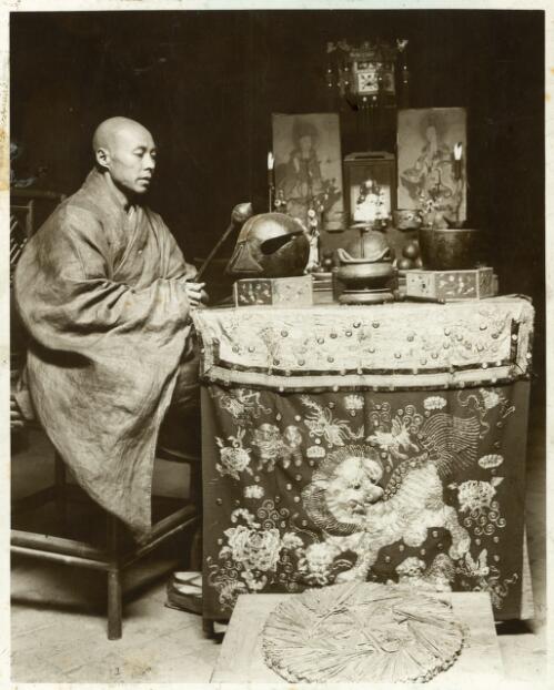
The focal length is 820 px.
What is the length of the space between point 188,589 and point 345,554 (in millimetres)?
756

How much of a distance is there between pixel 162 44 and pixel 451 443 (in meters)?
2.66

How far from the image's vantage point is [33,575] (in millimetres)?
3768

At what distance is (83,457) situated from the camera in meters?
3.13

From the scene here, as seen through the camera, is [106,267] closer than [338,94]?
Yes

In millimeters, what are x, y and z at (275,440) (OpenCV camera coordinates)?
(-4, 356, 3025)

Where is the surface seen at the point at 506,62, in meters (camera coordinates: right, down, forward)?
(1.26, -1.55, 4.47)

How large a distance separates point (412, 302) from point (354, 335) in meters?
0.40

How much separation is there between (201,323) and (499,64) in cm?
257

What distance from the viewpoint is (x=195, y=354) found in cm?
331

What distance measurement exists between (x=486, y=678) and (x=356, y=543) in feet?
2.84

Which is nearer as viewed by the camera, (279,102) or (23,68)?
(23,68)

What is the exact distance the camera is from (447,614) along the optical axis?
8.08 feet

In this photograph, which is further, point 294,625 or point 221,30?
point 221,30

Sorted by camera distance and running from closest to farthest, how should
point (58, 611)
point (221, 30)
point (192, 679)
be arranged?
point (192, 679) < point (58, 611) < point (221, 30)

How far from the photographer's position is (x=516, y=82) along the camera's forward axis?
447 centimetres

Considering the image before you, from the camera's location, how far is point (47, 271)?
3.14 metres

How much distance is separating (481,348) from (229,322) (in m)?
0.92

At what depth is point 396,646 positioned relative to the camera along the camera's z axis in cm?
228

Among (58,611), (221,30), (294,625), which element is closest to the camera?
(294,625)

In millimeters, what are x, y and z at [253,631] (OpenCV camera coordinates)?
(-70, 866, 2461)

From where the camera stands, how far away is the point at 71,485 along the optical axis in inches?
175

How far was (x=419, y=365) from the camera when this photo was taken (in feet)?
9.62
